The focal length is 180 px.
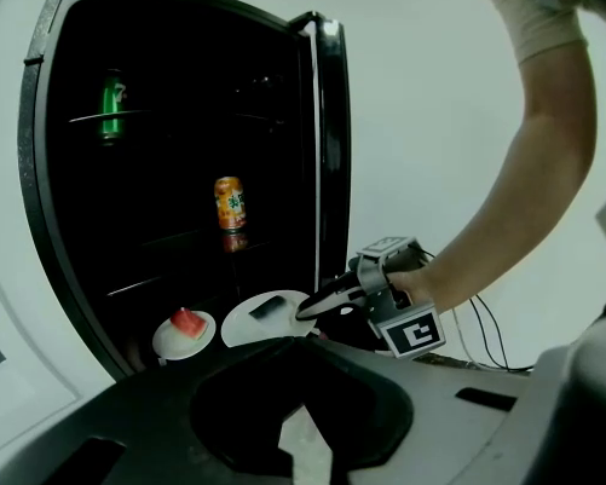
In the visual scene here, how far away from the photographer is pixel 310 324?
23.7 centimetres

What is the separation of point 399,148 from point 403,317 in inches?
18.29

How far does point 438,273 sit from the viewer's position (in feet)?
0.557

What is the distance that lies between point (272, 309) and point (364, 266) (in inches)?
6.04

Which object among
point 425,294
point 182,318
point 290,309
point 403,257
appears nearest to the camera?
point 425,294

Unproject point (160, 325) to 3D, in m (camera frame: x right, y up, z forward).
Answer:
(-0.338, -0.197, 0.338)

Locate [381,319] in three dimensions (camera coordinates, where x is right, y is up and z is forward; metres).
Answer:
(0.072, -0.069, 0.152)

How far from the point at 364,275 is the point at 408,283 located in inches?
1.93

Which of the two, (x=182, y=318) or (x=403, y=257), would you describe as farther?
(x=182, y=318)

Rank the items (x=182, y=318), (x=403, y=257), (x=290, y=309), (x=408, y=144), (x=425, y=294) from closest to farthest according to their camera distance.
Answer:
1. (x=425, y=294)
2. (x=403, y=257)
3. (x=290, y=309)
4. (x=182, y=318)
5. (x=408, y=144)

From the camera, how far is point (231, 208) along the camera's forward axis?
1.176 feet

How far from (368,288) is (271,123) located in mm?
290

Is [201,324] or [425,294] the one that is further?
[201,324]

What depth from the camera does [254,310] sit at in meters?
0.271

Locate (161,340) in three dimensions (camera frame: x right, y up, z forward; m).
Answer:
(-0.306, -0.212, 0.302)

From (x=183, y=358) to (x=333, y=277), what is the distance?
1.088ft

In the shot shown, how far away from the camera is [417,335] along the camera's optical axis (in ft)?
0.459

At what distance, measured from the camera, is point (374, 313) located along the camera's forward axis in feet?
0.539

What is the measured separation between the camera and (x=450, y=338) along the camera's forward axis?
58.7 centimetres

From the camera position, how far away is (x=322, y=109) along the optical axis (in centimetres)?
24.7

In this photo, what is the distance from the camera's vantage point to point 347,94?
0.794 feet

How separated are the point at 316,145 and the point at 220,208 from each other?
0.735ft

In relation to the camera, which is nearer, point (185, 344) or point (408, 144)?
point (185, 344)
